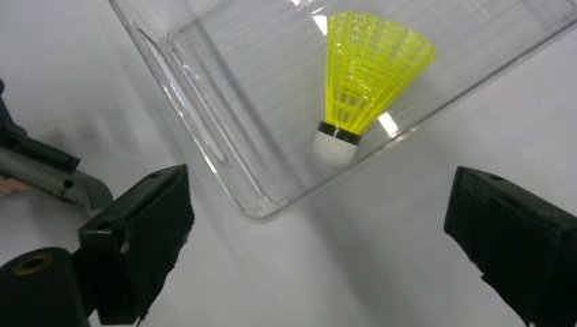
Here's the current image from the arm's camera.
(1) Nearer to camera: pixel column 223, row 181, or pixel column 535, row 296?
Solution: pixel column 535, row 296
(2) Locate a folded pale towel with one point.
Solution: No folded pale towel visible
